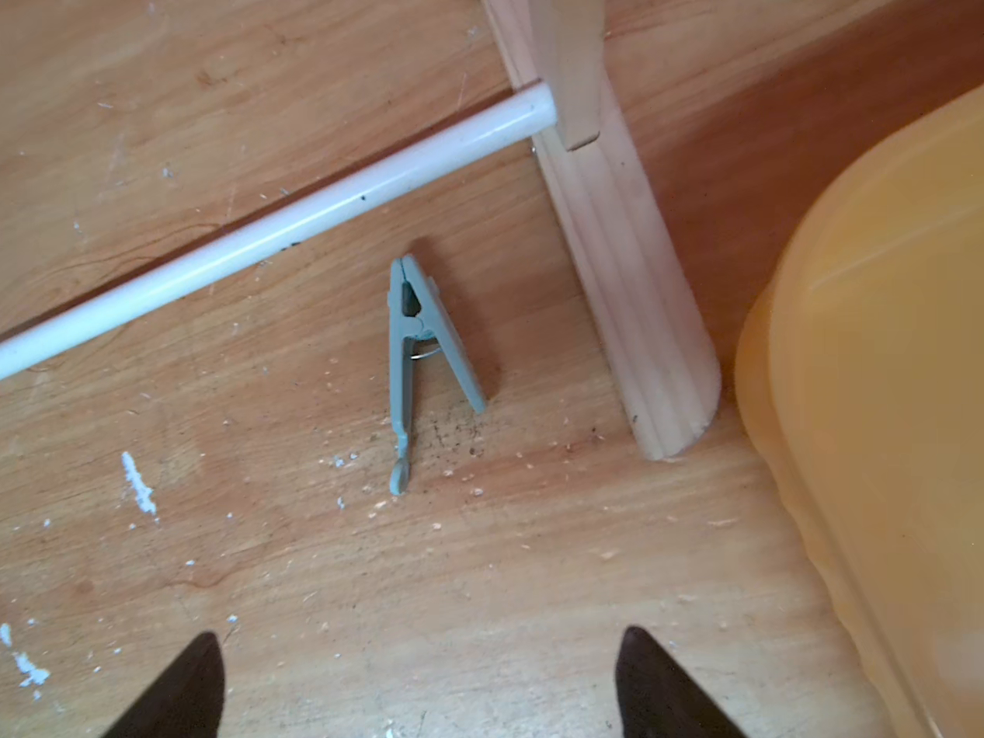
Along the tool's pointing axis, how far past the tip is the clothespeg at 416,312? Something like 11.7 cm.
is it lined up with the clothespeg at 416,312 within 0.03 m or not Yes
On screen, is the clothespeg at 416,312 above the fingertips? Yes.
